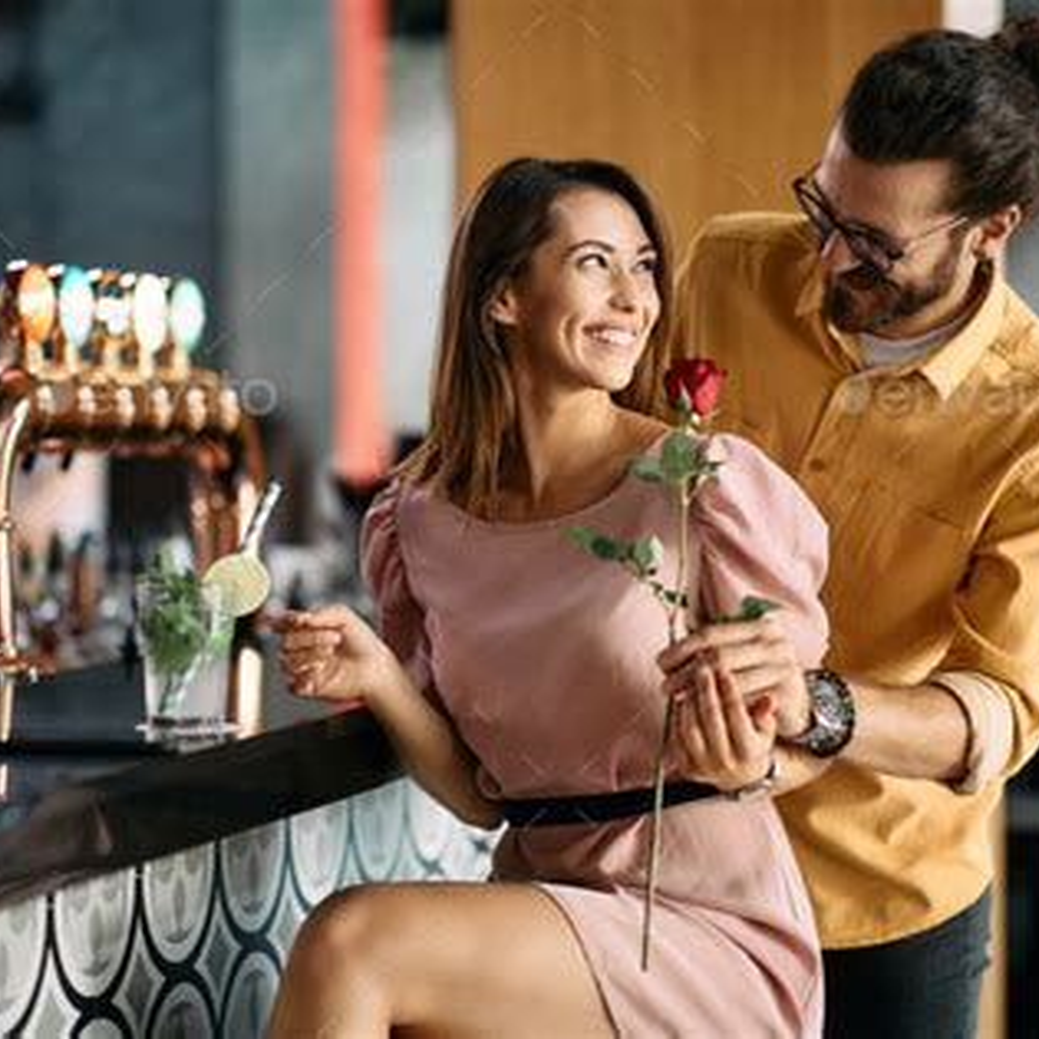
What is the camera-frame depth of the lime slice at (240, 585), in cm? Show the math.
Edges: (221, 557), (258, 610)
Actual size across the line of sight ~ 6.4 cm
Size in the image = sqrt((258 - 221)**2 + (610 - 557)**2) = 65 px
Focal length ~ 3440 px
Depth = focal length * actual size / size in the image = 3440 * 6.4 / 65 = 338.7 cm
